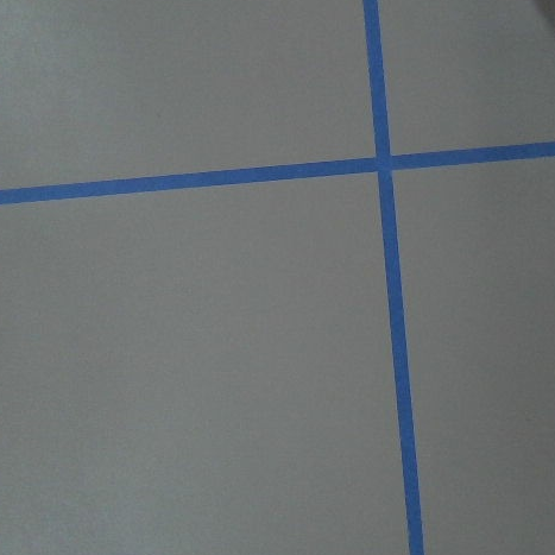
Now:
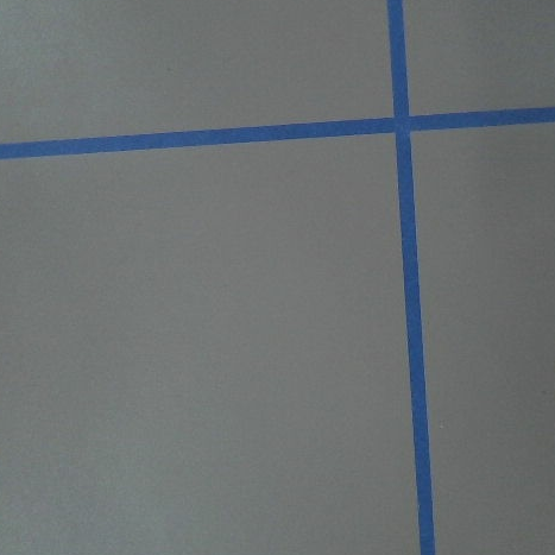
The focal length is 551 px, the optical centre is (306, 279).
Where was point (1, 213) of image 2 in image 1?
[0, 256]
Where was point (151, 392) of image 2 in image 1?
[147, 427]
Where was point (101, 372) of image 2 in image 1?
[98, 408]
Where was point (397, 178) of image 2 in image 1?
[381, 215]
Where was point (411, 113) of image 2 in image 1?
[393, 153]
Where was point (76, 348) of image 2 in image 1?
[74, 386]
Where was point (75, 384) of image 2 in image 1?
[73, 420]
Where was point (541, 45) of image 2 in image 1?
[516, 85]
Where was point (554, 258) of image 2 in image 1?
[534, 289]
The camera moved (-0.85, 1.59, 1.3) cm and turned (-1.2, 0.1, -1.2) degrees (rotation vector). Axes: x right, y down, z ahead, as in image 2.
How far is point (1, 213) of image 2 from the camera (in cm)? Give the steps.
Match in image 1: (0, 256)
Lens distortion: small
Corrected for the turn = (0, 256) rotated by (1.2, -0.1, 1.2) degrees = (-1, 238)
Disparity in y = 238 - 213 = 25 px
Pixels from centre = 238 - 279 = -41 px
Depth = (focal length * move down - pixels from centre * move ahead) / disparity = (551 * 1.59 - (-41) * 1.3) / 25 = (876.09 - (-53.3)) / 25 = 929.39 / 25 = 37.2 cm
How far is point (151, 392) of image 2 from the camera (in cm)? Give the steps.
Match in image 1: (147, 427)
Lens distortion: small
Corrected for the turn = (147, 427) rotated by (1.2, -0.1, 1.2) degrees = (144, 411)
Disparity in y = 411 - 392 = 19 px
Pixels from centre = 411 - 279 = 132 px
Depth = (focal length * move down - pixels from centre * move ahead) / disparity = (551 * 1.59 - 132 * 1.3) / 19 = (876.09 - 171.6) / 19 = 704.49 / 19 = 37.1 cm
